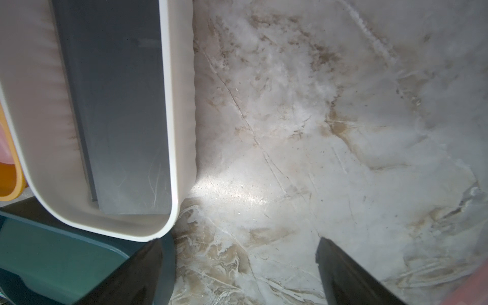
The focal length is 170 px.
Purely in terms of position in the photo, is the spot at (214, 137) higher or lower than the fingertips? higher
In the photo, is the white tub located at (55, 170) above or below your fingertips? above
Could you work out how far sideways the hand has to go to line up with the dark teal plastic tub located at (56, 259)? left 0.215 meters
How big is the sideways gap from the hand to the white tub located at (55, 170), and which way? left 0.200 meters
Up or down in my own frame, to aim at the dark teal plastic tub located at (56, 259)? down
